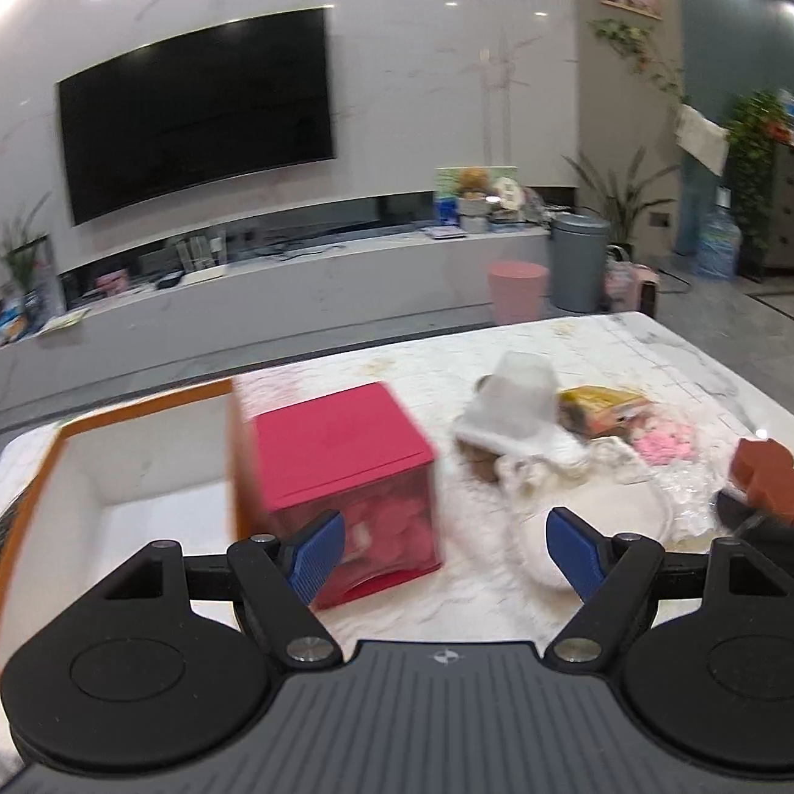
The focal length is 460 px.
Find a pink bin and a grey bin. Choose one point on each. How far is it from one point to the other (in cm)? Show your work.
Pink bin: pixel (516, 285), depth ≈ 154.0 cm
Grey bin: pixel (577, 235), depth ≈ 165.3 cm
Offset across the image ≈ 37.1 cm
Depth offset = 165.3 - 154.0 = 11.3 cm
Distance = √(offset across the image² + depth offset²) = √(37.1² + 11.3²) = 38.8 cm
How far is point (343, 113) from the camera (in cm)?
154.4
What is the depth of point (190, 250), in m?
1.597
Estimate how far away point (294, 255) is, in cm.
167.6
